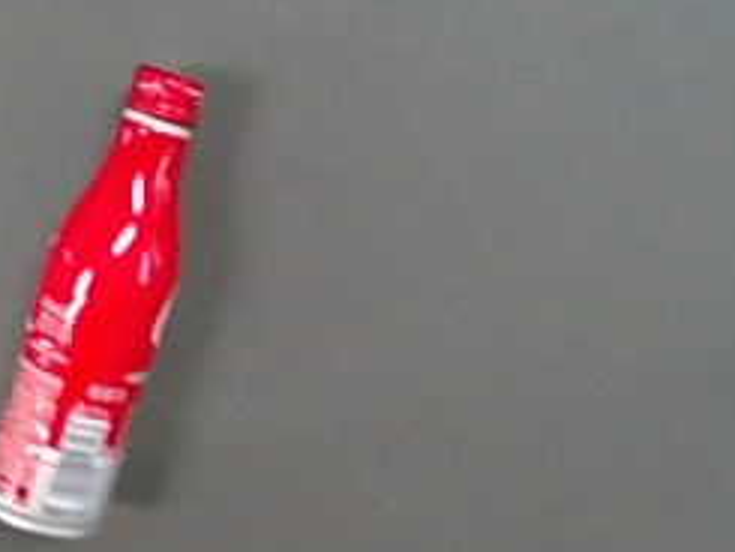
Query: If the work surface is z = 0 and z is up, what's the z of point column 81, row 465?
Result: 4.7 centimetres
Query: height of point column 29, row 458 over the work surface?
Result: 4.9 centimetres
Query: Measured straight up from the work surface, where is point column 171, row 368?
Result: 0.0 centimetres
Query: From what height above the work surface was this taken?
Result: 48.2 centimetres
